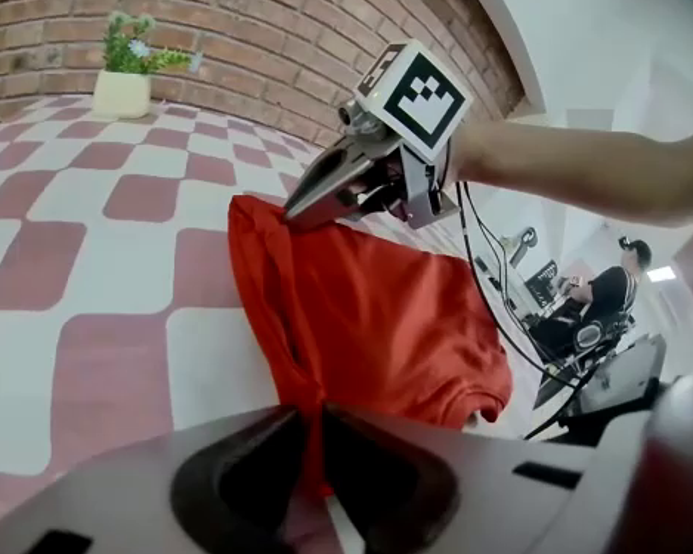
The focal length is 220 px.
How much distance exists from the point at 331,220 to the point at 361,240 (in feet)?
0.119

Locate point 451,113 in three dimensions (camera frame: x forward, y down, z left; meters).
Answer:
(0.138, -0.116, -0.077)

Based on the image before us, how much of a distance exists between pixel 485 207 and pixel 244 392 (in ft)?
3.749

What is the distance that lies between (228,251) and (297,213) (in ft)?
0.233

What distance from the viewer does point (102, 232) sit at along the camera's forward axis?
108mm

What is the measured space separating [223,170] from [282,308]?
23.1cm

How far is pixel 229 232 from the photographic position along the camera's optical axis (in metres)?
0.174

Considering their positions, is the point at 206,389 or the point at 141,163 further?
the point at 141,163

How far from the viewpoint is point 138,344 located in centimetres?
8.7

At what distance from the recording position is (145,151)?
0.644 feet

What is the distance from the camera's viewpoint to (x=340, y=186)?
0.594ft

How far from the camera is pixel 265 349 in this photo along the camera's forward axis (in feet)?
0.436

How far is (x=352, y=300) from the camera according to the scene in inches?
6.72

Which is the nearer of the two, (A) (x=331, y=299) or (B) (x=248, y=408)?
(B) (x=248, y=408)

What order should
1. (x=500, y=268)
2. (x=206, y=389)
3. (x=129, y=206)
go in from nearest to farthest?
(x=206, y=389) < (x=129, y=206) < (x=500, y=268)

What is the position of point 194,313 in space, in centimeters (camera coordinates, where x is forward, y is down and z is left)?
(12.0, 2.3, 9.6)

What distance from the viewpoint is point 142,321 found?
9.6 centimetres

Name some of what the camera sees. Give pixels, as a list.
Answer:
- small potted plant (123, 89)
